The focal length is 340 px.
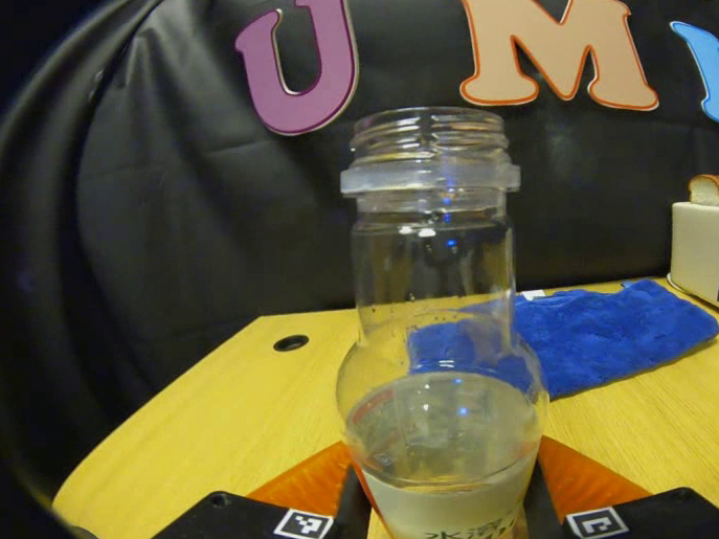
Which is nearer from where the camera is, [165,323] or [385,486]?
[385,486]

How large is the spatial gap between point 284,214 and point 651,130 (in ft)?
1.997

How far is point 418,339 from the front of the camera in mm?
78

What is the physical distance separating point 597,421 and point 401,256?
21.6 cm

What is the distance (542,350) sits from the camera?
26.2 centimetres

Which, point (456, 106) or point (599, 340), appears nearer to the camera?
point (599, 340)

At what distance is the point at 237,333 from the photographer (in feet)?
1.837

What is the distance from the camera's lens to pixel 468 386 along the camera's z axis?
7.4 centimetres

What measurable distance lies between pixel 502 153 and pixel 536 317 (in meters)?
0.302

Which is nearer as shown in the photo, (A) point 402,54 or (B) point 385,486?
(B) point 385,486

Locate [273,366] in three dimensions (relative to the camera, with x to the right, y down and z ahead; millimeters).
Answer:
(-114, 135, 401)

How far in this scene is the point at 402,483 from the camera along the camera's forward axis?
7.5 cm

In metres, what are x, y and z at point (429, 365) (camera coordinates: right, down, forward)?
(0.016, 0.027, 0.077)

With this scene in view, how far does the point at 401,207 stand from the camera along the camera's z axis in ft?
0.245

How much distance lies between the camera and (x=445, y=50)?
38.0cm

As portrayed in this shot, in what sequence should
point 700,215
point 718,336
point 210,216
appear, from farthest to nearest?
1. point 210,216
2. point 700,215
3. point 718,336

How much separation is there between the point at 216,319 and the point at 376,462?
578mm

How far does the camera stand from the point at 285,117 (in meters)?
0.459

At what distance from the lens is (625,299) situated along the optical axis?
0.986ft

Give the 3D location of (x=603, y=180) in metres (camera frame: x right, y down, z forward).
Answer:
(0.349, -0.162, 0.385)

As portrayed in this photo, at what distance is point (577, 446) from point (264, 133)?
57.4 cm

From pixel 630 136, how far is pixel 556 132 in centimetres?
13.3

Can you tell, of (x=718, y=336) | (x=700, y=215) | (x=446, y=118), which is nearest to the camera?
(x=446, y=118)
